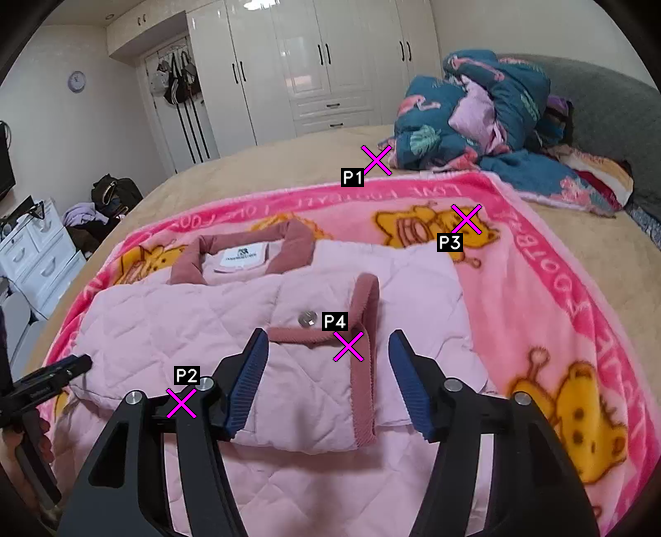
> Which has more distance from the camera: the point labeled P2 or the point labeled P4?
the point labeled P4
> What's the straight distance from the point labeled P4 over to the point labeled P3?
14.3 inches
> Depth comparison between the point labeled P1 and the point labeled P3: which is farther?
the point labeled P1
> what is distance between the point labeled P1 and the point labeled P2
34.2 inches
